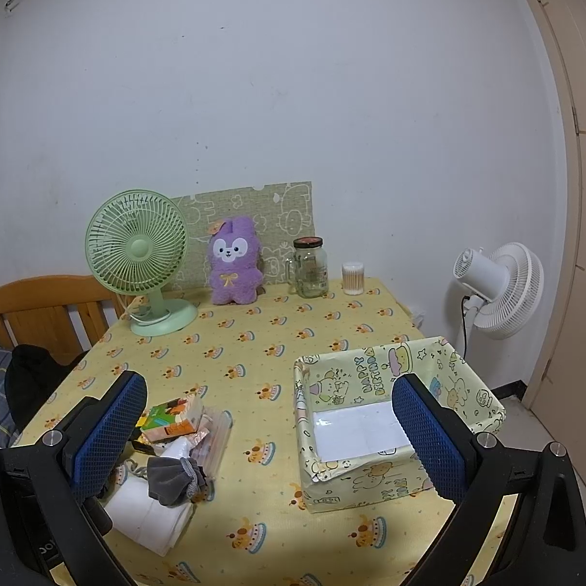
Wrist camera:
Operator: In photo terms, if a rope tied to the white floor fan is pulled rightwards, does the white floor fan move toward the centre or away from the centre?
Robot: away from the centre
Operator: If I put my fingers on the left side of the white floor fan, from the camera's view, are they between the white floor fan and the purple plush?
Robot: yes
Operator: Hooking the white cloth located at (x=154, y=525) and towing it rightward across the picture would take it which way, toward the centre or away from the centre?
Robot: toward the centre
